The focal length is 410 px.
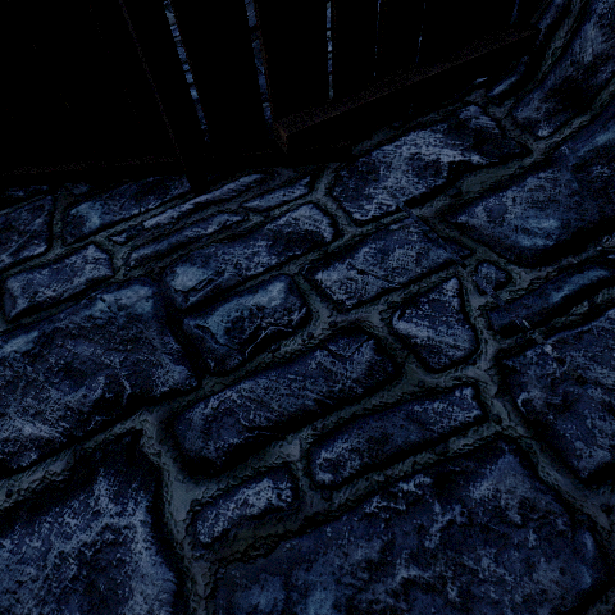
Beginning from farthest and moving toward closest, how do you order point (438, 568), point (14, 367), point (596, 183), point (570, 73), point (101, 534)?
point (570, 73), point (596, 183), point (14, 367), point (101, 534), point (438, 568)

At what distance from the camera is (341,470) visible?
1.48m

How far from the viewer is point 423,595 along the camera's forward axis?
1.23m

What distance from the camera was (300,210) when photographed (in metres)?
2.36

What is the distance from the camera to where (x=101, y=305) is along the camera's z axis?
2.07 meters

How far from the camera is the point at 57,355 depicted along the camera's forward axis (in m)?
1.90

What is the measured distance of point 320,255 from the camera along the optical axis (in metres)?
2.14

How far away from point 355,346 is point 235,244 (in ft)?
2.99

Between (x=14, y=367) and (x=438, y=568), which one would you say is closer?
(x=438, y=568)

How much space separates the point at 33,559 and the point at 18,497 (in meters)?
0.27

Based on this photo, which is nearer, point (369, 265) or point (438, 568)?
point (438, 568)

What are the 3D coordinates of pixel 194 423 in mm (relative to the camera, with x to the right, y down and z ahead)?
(-475, 486, 1634)

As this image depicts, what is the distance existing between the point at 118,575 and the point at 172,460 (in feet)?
1.40

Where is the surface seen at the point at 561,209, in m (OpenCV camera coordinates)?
(1.23, -0.46, 2.17)

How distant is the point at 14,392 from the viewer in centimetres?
179

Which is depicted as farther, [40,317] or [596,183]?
[596,183]

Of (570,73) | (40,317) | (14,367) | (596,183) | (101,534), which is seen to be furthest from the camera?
(570,73)

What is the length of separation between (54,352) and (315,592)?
1.60 meters

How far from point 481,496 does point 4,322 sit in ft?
7.80

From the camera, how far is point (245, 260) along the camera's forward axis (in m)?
2.17

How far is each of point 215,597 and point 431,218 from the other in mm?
1945

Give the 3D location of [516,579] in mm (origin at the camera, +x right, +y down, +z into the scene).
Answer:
(643, 844, 1249)

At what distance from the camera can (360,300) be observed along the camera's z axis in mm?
1946
